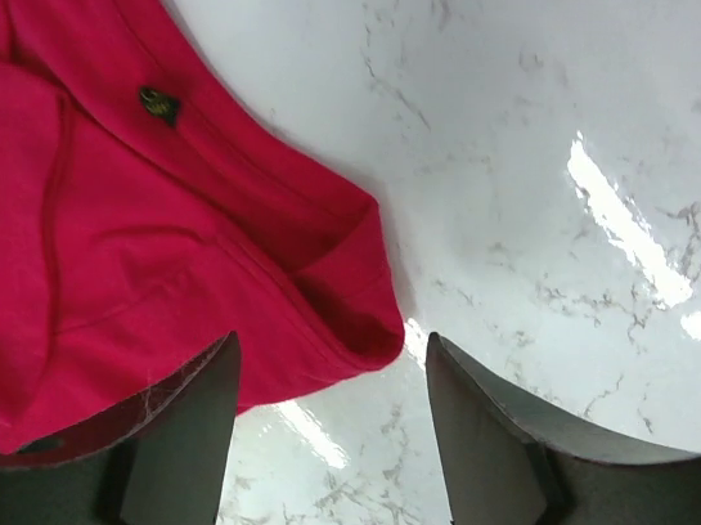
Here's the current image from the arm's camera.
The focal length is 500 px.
Query: Along the approach direction, how far is the cloth near 107,236 past the fingertips?
Result: 6.6 centimetres.
Query: What lateral offset do the fingertips have to make up to be aligned with the cloth near 107,236?
Result: Left: 9.2 centimetres.
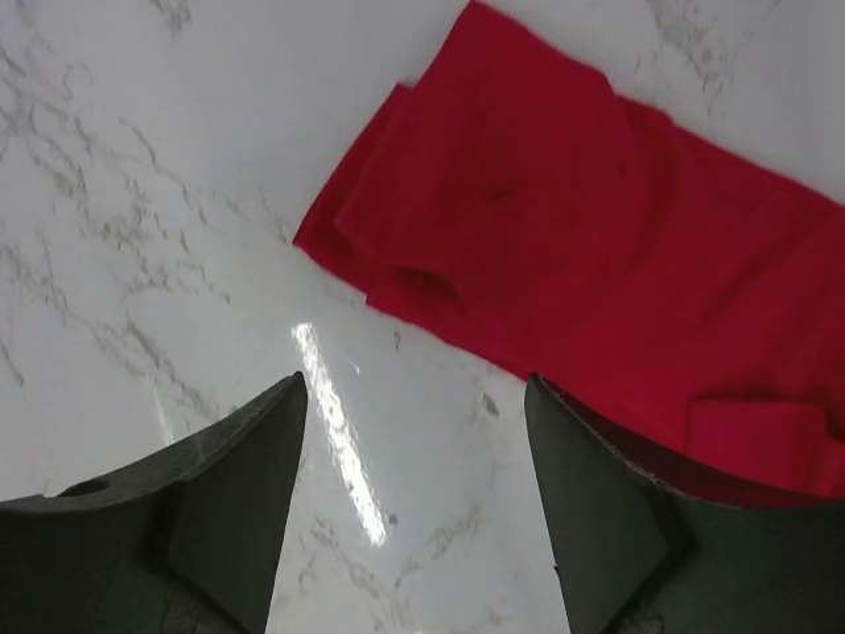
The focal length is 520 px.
Query: Along the approach direction, how far is the crimson cloth near 518,210 past the fingertips?
Result: 9.1 centimetres.
Query: What lateral offset do the fingertips have to make up to be aligned with the crimson cloth near 518,210?
Result: Right: 4.3 centimetres.
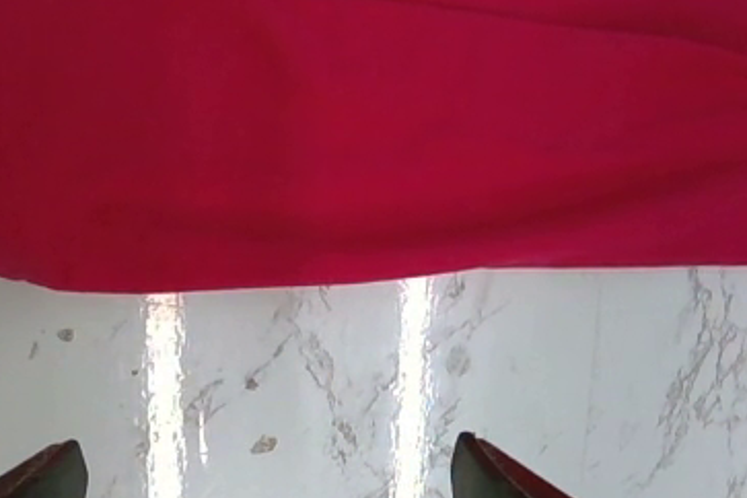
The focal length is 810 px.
Query: Along the approach direction, how far is the crimson cloth near 227,73 past the fingertips?
Result: 16.7 centimetres.
Query: What lateral offset do the fingertips have to make up to be aligned with the crimson cloth near 227,73?
Result: Left: 1.3 centimetres.
